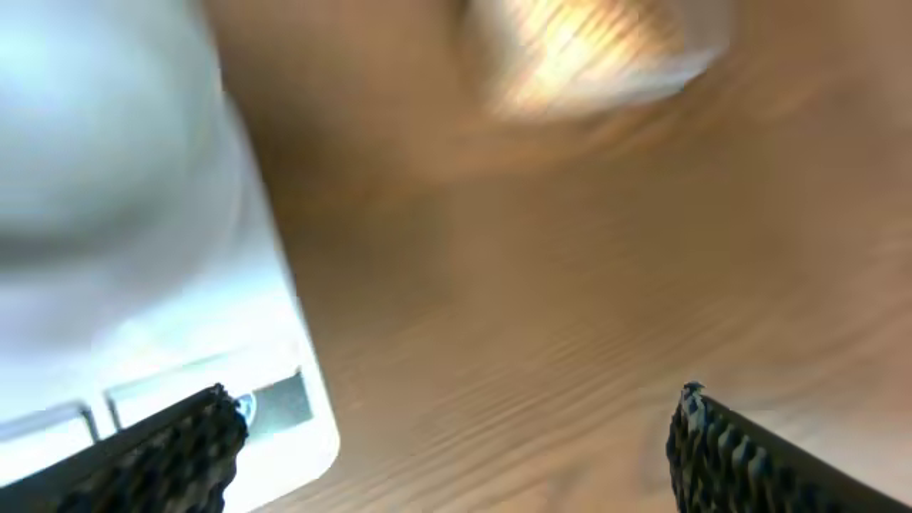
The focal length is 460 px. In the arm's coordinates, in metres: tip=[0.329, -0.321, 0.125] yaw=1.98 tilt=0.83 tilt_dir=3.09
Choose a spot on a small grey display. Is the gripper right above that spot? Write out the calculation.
Small grey display: at (271, 406)
Spot straight below the gripper: (335, 399)
Error right in the image ≈ -0.025 m
Error up in the image ≈ -0.003 m
Image right, in the arm's axes = (cos(yaw), sin(yaw)) = (cos(1.98), sin(1.98)) = (-0.398, 0.917)
Image up, in the arm's axes = (-sin(yaw), cos(yaw)) = (-0.917, -0.398)
Move = error right × image right + error up × image up = -0.025 × (-0.398, 0.917) + (-0.003) × (-0.917, -0.398) = (0.013, -0.022) m
Target = tip + move = (0.329, -0.321) + (0.013, -0.022) = (0.342, -0.343) m
Length of the move = √(0.013² + (-0.022)²) = 0.026 m
Lined up (within 0.02 m)? 0.026 ≥ 0.02, so no
